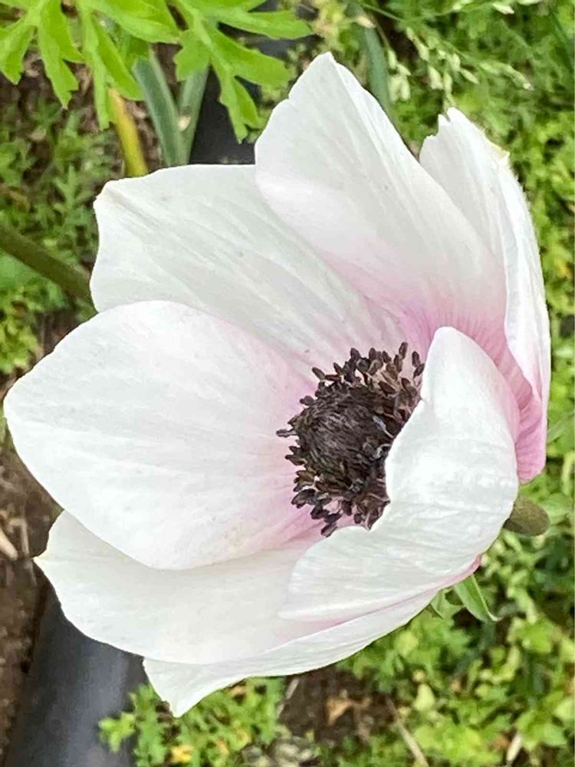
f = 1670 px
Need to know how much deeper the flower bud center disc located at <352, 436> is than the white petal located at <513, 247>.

Just about 3.3 cm.

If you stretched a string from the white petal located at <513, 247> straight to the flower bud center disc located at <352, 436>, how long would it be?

I'd say 4.2 cm.

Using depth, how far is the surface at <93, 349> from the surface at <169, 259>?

It's about 1.6 cm.

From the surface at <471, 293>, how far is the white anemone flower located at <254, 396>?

That's roughly 3.1 cm.

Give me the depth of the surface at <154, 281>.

Maybe 20.0 cm.

